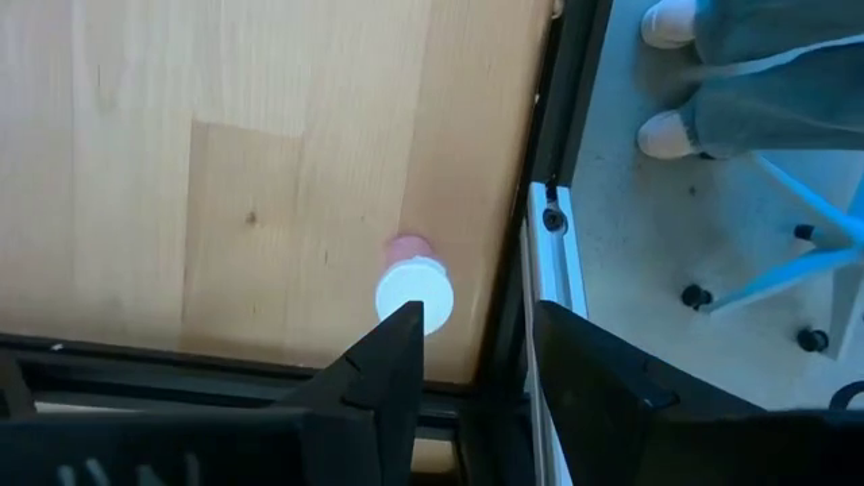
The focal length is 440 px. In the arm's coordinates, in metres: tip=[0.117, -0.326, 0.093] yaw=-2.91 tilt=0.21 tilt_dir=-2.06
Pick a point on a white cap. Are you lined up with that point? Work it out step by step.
White cap: at (415, 281)
Going straight down, the gripper lands at: (449, 280)
Error right in the picture ≈ -0.011 m
Error up in the picture ≈ 0.000 m
Picture right, in the arm's axes = (cos(yaw), sin(yaw)) = (cos(-2.91), sin(-2.91)) = (-0.973, -0.230)
Picture up, in the arm's axes = (-sin(yaw), cos(yaw)) = (0.230, -0.973)
Move = error right × picture right + error up × picture up = -0.011 × (-0.973, -0.230) + 0.000 × (0.230, -0.973) = (0.011, 0.003) m
Goal = tip + move = (0.117, -0.326) + (0.011, 0.003) = (0.128, -0.323) m
Distance to move = √(0.011² + 0.003²) = 0.011 m
Lined up (within 0.02 m)? 0.011 < 0.02, so yes
